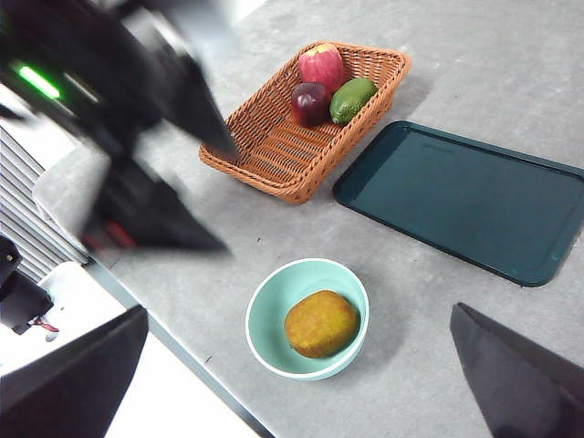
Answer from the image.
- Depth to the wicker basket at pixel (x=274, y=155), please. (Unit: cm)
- Around 60.8 centimeters.
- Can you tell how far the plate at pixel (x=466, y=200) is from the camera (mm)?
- I'd estimate 477 millimeters.
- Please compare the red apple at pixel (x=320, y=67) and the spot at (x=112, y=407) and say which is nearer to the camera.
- The nearer one is the spot at (x=112, y=407).
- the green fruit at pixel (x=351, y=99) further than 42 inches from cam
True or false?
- false
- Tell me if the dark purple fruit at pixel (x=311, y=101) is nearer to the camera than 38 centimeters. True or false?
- false
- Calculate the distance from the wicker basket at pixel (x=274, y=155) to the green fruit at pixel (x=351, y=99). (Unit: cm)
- Looks like 13.7 centimeters.
